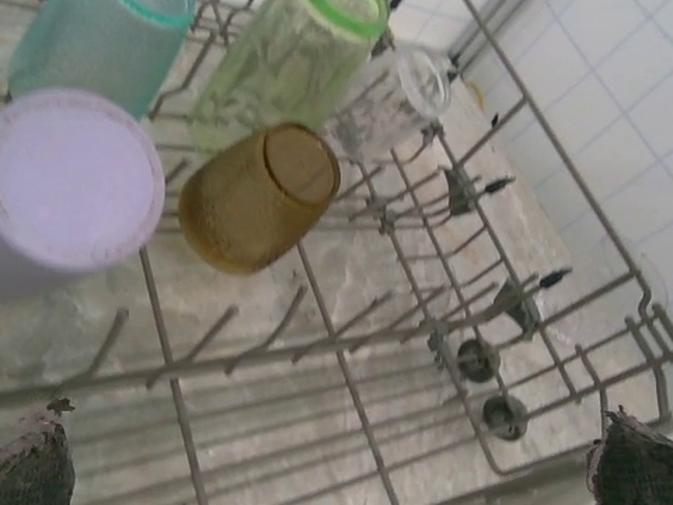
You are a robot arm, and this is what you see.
### After a 14 centimetres push forward along its pointing axis, is the end effector still shy of the lavender cup at 37,190?
no

### how far left-right is the lavender cup at 37,190 relative to the hand
Round it. Say it as you would aloud.
left by nine centimetres

### wrist cam says up or down from the gripper's centerline for the lavender cup at 37,190?
up

